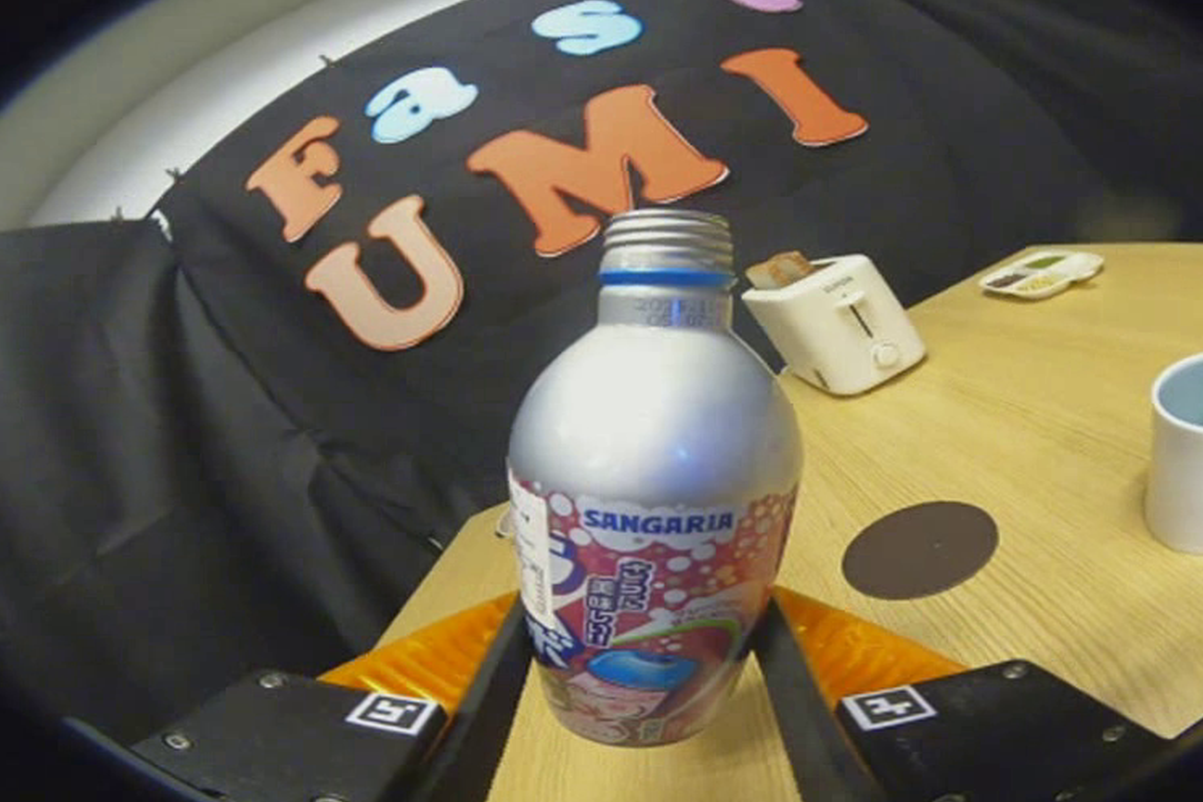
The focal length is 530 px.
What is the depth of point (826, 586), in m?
0.28
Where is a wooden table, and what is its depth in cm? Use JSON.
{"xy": [1032, 407], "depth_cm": 30.0}
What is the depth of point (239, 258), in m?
0.87
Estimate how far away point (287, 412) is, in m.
0.97
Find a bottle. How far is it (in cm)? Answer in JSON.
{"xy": [653, 504], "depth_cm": 9.2}
